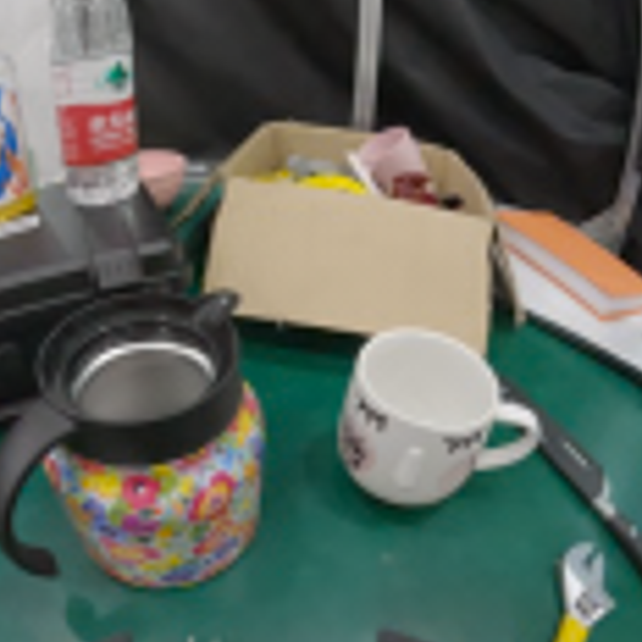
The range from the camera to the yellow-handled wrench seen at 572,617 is 22.7 cm.
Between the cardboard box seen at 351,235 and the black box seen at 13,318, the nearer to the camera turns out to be the black box.
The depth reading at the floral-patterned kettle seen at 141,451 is 17.5 cm.
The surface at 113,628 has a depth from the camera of 20.4 cm.
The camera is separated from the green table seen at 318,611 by 23.3 cm.
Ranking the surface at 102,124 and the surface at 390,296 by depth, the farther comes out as the surface at 390,296.
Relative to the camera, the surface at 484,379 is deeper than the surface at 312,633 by 6.7 cm.
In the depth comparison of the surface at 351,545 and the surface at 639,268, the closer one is the surface at 351,545.
